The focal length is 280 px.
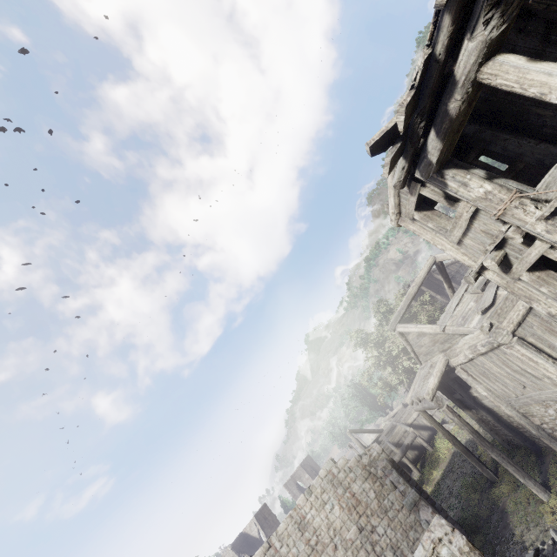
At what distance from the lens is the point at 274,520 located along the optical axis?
41438 millimetres

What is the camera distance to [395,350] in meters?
24.0

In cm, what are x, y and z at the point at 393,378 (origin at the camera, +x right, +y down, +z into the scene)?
(1102, 952, 2661)

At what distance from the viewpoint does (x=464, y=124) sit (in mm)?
5148

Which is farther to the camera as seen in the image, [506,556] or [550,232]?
[506,556]

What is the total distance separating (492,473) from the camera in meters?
15.3

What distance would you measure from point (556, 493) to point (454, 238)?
1205cm

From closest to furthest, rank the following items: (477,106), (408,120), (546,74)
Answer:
(546,74), (408,120), (477,106)

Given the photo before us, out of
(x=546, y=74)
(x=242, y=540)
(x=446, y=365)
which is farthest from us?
(x=242, y=540)

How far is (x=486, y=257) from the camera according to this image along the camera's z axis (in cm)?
670

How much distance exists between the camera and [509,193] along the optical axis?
5.50m

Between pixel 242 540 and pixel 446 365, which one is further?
pixel 242 540

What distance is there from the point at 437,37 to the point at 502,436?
2003cm

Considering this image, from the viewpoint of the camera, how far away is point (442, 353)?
14.2m

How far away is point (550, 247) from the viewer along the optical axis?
18.5 ft

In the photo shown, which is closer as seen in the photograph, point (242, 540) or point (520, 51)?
point (520, 51)

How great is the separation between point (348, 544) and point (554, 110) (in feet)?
66.2

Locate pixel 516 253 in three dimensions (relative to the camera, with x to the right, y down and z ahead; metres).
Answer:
(5.39, -0.56, 6.30)

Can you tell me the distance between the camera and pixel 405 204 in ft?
25.4

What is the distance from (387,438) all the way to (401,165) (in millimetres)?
31399

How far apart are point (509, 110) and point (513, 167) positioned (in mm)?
2816

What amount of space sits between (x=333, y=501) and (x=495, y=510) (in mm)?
7996

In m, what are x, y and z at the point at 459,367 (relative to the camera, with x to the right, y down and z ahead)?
(8.91, 4.40, 13.74)
